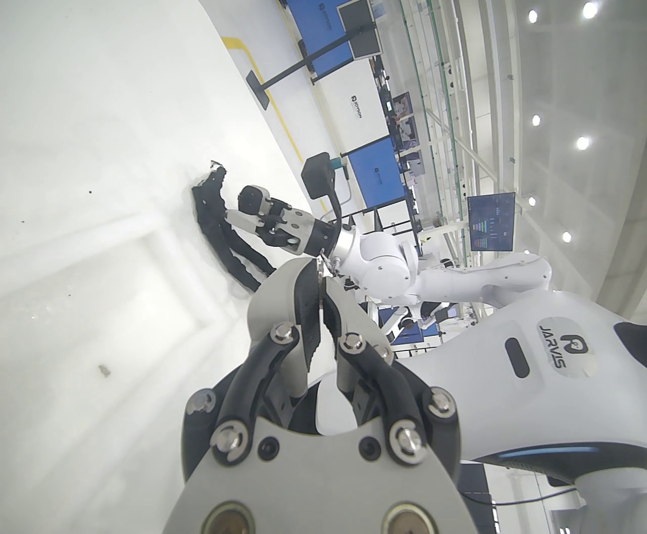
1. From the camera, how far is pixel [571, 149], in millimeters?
It's 3024 millimeters away.
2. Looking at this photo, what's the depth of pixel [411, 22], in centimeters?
Somewhere near 387 centimeters.
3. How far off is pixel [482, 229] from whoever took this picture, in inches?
Pixel [482, 229] sits about 145 inches away.
